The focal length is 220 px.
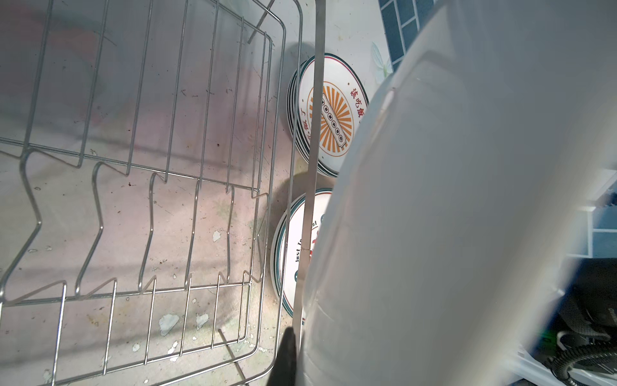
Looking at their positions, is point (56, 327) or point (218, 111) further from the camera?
point (218, 111)

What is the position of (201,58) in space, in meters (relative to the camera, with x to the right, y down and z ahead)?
(-0.118, -0.171, 0.260)

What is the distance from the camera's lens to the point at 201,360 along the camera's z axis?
0.844ft

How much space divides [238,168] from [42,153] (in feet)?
0.56

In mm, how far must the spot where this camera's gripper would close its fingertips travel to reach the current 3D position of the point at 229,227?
208

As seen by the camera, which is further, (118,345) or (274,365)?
(118,345)

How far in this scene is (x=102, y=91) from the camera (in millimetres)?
205

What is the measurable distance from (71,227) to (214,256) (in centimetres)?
12.9

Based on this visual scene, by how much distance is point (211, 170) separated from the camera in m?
0.27

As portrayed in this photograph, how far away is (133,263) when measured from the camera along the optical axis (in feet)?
0.71

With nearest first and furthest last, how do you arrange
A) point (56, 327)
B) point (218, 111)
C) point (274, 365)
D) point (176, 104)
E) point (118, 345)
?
point (274, 365) → point (56, 327) → point (118, 345) → point (176, 104) → point (218, 111)

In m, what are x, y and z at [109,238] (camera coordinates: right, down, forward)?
(-0.182, 0.024, 0.207)

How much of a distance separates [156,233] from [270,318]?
18.5 centimetres

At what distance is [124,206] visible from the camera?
0.702 feet

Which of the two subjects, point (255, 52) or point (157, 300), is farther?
point (255, 52)

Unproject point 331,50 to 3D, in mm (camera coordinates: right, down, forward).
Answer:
(59, -278, 400)

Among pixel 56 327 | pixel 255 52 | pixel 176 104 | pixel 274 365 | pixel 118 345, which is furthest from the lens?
pixel 255 52

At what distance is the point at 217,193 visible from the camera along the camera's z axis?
27.0 centimetres

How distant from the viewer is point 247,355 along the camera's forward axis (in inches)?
11.50

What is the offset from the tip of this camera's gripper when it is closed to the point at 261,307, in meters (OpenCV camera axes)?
(-0.054, 0.075, 0.210)

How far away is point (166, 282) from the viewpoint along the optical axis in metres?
0.24

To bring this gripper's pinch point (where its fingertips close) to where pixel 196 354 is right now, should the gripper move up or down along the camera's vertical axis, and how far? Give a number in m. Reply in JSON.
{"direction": "down", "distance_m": 0.106}

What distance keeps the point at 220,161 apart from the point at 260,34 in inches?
7.38

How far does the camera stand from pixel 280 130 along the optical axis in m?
0.33

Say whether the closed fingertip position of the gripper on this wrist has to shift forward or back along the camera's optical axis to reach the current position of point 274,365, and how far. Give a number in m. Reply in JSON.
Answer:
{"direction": "back", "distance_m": 0.025}

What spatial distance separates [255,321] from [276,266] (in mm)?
75

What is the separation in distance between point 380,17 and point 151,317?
2.232 feet
